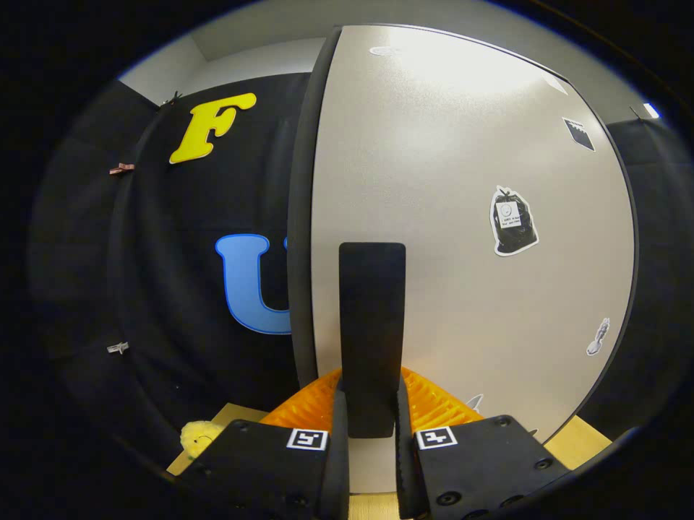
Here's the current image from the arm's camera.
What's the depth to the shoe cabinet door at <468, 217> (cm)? about 13.5 centimetres
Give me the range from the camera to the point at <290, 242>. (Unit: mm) about 149 millimetres
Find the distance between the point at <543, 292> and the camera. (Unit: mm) about 131 millimetres
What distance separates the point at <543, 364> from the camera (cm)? about 13.4 centimetres
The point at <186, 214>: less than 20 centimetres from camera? no
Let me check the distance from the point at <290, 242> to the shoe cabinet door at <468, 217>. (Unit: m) about 0.115 metres
